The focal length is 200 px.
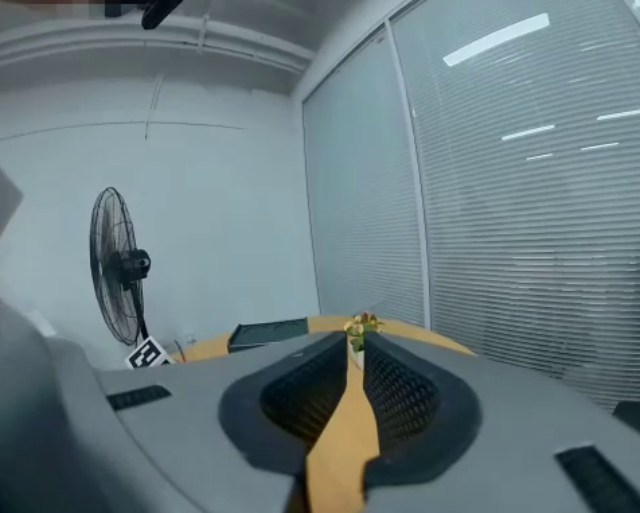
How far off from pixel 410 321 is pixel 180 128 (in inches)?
92.22

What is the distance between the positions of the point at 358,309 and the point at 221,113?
6.991 ft

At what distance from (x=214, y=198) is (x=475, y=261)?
1883 mm

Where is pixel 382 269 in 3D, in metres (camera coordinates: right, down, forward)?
(0.362, 0.084, 1.153)

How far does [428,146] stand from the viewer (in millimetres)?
762

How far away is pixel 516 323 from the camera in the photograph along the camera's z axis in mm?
553

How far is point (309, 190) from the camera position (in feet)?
5.806

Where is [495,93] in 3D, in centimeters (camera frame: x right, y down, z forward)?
(65.3, -61.9, 44.3)

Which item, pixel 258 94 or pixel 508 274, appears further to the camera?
pixel 258 94

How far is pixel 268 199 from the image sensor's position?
1.816 meters

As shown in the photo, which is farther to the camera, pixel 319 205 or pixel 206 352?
pixel 319 205

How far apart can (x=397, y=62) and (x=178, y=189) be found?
1.837 m

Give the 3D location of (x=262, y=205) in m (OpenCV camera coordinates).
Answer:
(-0.524, -0.450, 1.799)

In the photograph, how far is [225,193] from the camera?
1.676 m

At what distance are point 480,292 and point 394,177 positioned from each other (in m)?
0.707

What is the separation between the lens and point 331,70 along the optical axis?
1251 mm

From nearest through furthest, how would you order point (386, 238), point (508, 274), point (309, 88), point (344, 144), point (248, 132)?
point (508, 274) → point (386, 238) → point (344, 144) → point (309, 88) → point (248, 132)

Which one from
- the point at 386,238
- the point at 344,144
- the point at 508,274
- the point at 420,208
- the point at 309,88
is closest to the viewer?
the point at 508,274

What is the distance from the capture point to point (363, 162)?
1.149m

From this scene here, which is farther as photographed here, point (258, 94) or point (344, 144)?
point (258, 94)

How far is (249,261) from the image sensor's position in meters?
1.758

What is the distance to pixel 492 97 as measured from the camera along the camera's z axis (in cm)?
45.8

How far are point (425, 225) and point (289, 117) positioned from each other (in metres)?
1.900
